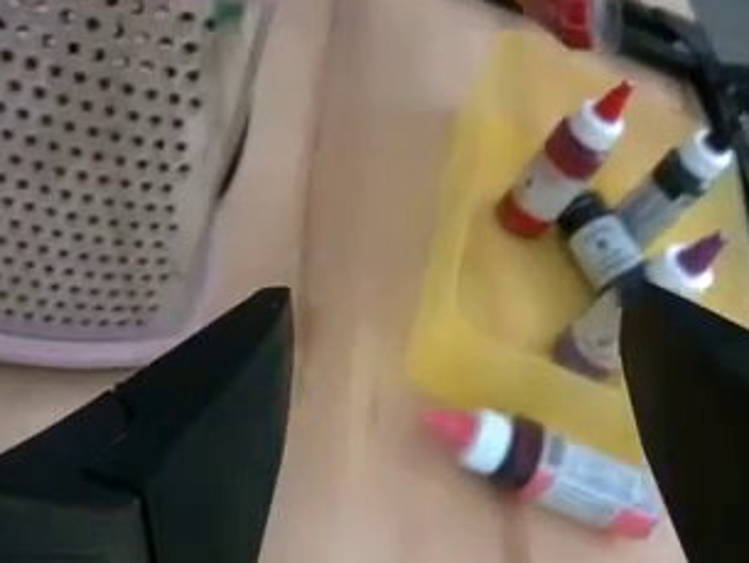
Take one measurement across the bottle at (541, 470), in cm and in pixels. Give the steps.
True span ≈ 3.0 cm
Endpoints: (530, 497), (556, 436)
Span in pixels = √((556 − 530)² + (497 − 436)²) = 66 px
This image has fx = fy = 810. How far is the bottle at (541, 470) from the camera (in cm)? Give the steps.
Distance = focal length × true span ÷ span in pixels = 810 × 3.0 ÷ 66 = 36.8 cm
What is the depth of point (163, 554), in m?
0.061
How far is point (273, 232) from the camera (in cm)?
42.6
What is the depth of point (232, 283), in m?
0.394
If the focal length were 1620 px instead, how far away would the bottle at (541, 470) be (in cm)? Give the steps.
Distance = focal length × true span ÷ span in pixels = 1620 × 3.0 ÷ 66 = 73.6 cm
